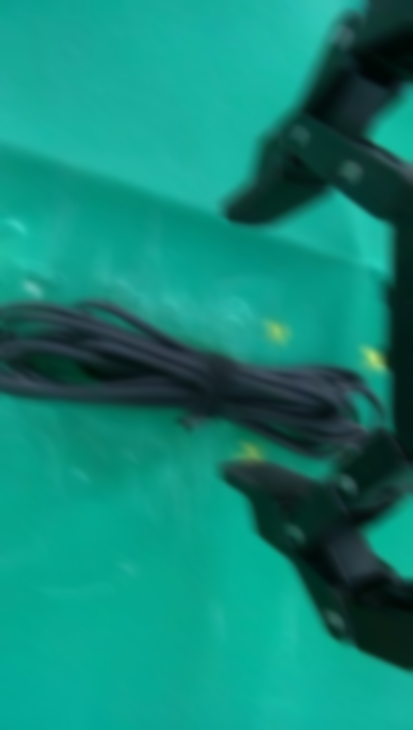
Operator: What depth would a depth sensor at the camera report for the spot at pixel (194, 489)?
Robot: 17.9 cm or so.
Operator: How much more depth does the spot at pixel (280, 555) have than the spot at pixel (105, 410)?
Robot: Estimated 2.6 cm.
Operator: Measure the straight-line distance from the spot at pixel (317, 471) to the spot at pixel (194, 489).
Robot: The distance is about 6.7 cm.
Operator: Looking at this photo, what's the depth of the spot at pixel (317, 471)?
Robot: Around 19.8 cm.
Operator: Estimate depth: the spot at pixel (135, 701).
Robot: That's 17.3 cm.
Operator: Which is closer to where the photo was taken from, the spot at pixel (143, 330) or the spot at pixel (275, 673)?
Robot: Should be the spot at pixel (143, 330).
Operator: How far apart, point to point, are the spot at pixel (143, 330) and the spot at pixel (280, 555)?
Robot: approx 13.4 cm
